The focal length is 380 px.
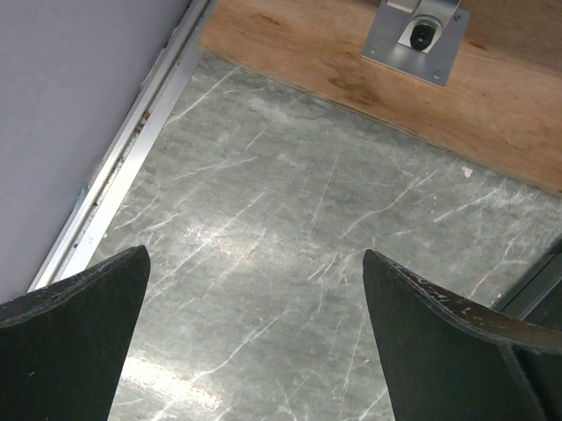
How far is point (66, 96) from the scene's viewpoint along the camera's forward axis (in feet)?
1.107

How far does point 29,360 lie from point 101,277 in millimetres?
34

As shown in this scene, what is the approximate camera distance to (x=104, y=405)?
11.0 centimetres

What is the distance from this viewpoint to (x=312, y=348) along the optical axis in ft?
1.261

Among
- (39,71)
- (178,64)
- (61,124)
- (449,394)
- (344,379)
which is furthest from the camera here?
(178,64)

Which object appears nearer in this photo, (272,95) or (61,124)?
(61,124)

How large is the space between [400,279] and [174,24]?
0.446m

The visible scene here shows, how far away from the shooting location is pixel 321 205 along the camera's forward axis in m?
0.408

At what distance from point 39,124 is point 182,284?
0.198 metres

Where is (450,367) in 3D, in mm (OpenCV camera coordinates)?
(35, 33, 79)

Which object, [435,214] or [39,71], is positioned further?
[435,214]

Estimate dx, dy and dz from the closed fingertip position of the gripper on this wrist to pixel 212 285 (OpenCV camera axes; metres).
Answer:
(-0.060, 0.059, 0.240)

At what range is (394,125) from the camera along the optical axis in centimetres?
41.8

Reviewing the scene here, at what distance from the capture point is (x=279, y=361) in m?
0.381

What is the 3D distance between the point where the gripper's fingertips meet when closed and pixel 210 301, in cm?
25.7

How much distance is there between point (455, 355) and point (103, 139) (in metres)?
0.431

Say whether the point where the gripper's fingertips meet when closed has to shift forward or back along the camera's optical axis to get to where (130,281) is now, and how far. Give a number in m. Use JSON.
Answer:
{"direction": "back", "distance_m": 0.020}

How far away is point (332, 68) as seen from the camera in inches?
16.53

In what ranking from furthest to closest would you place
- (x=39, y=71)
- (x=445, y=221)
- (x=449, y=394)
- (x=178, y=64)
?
(x=178, y=64), (x=445, y=221), (x=39, y=71), (x=449, y=394)

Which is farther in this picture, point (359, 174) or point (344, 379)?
point (359, 174)

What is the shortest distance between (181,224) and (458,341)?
1.153ft

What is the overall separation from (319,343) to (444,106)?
28.9cm

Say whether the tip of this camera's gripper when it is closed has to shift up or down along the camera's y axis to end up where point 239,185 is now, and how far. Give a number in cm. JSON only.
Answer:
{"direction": "up", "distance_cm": 4.5}

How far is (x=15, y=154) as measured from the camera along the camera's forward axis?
12.34 inches

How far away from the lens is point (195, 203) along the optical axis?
0.401 m

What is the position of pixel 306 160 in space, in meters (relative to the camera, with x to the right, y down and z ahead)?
(0.028, -0.054, 0.415)

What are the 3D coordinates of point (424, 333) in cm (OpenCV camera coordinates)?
(3.4, 3.0, 9.2)
